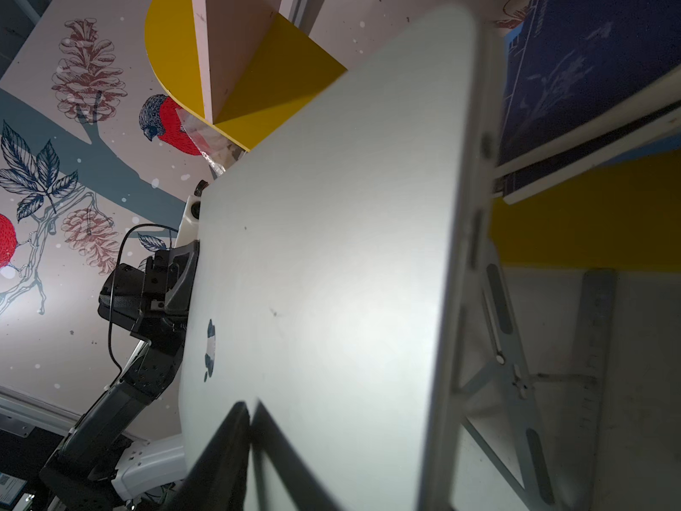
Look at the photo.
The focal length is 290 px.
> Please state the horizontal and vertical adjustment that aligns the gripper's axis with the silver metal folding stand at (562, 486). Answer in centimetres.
19.7 right, 16.0 down
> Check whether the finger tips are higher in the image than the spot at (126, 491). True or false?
True.
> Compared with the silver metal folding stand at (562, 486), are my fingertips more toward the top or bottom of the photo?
Top.
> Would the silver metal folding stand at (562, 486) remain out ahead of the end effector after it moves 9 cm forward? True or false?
False.
